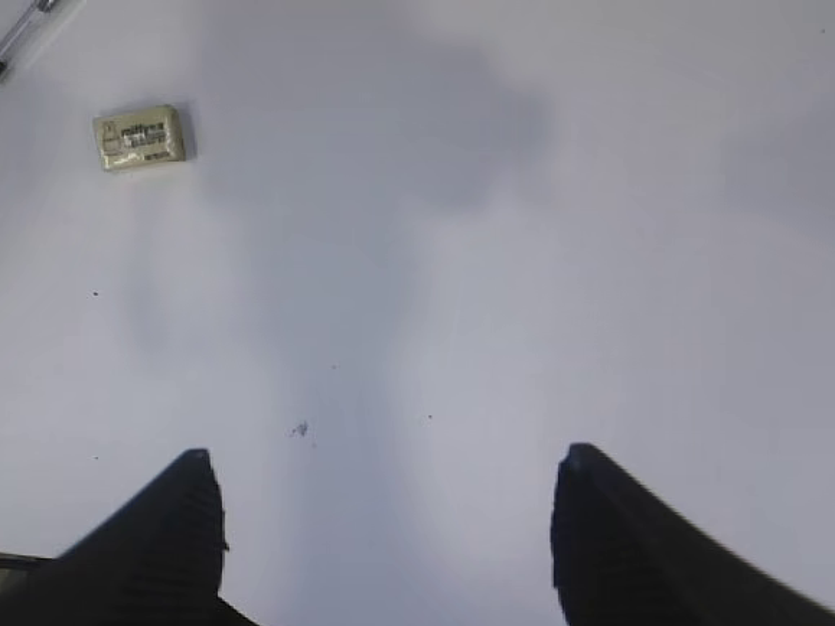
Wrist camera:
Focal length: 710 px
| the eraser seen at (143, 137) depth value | 0.287 meters |
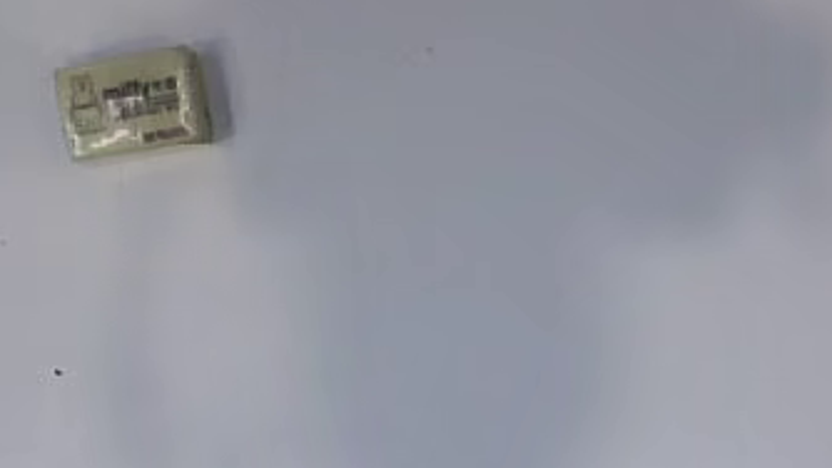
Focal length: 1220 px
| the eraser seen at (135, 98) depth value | 0.288 meters |
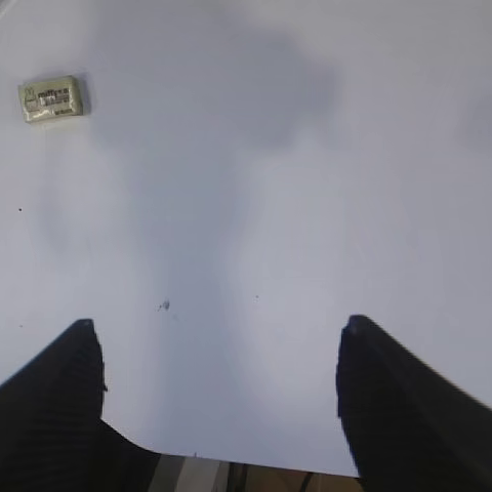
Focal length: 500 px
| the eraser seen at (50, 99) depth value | 0.289 meters |
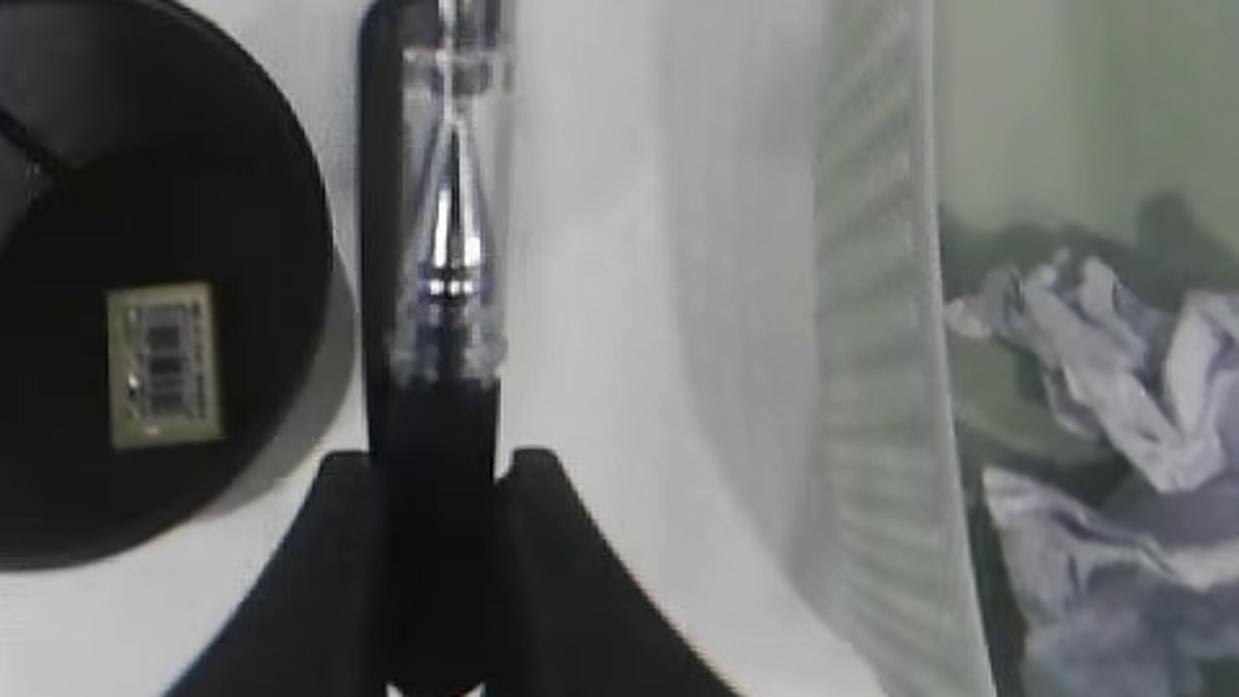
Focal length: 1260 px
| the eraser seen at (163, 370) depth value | 0.262 meters |
